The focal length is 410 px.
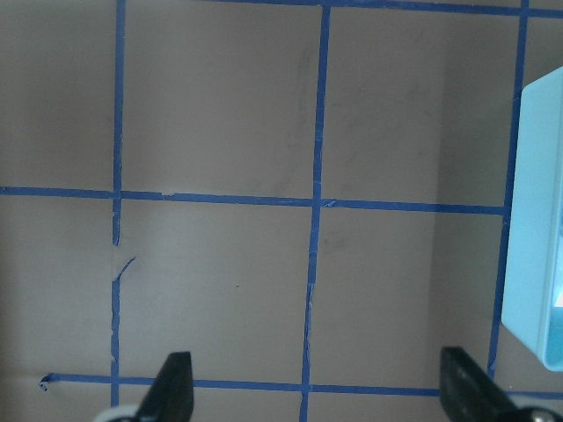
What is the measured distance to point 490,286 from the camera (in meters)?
0.514

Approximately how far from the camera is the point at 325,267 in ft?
1.675

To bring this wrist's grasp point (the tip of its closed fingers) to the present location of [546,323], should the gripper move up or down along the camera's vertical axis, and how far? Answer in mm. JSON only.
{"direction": "down", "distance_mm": 58}

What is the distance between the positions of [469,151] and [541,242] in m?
0.133

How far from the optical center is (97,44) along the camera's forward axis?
1.593ft

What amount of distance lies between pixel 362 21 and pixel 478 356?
44.1 centimetres

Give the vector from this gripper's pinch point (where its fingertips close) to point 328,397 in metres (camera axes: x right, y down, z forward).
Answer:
(0.046, 0.183, 0.366)

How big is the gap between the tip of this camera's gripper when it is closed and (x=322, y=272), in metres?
0.353

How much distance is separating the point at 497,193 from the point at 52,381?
2.003ft

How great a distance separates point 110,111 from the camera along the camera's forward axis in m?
0.493

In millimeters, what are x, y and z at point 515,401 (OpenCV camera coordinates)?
(302, 247, 527)

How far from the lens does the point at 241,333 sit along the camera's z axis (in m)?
0.518

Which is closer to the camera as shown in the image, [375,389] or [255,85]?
[255,85]

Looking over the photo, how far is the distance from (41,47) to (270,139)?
0.963 ft

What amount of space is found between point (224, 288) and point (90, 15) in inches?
14.39

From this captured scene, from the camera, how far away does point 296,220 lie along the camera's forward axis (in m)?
0.505

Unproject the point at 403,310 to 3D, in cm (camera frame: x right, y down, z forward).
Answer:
(15.1, 12.6, 51.6)

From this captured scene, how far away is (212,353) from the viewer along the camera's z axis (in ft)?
1.707

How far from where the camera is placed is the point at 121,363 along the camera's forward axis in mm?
521

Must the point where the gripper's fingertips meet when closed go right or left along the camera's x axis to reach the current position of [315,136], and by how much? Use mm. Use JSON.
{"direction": "right", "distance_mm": 27}

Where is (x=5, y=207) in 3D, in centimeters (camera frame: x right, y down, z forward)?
(-34.3, -0.5, 50.3)

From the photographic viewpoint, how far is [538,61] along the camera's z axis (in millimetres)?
489

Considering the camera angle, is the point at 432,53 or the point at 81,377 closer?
the point at 432,53
